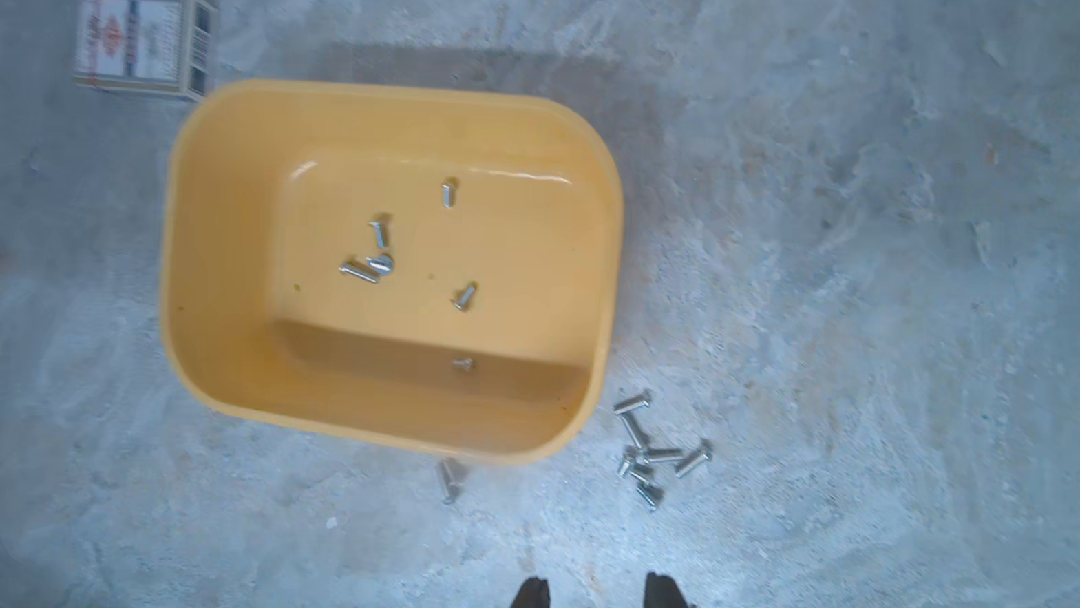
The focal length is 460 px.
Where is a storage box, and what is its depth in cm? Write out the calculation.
Position in the image: (145, 25)
Opposite edges: (78, 33), (213, 45)
Apparent size = √((213 − 78)² + (45 − 33)²) = 136 px
Physical size ≈ 8.9 cm
Distance from the camera = focal length × physical size / apparent size = 460 × 8.9 / 136 = 30.1 cm
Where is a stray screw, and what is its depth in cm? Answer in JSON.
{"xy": [701, 456], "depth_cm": 27.3}
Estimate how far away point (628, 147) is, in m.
0.280
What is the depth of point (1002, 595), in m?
0.256
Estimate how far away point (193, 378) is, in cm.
25.5
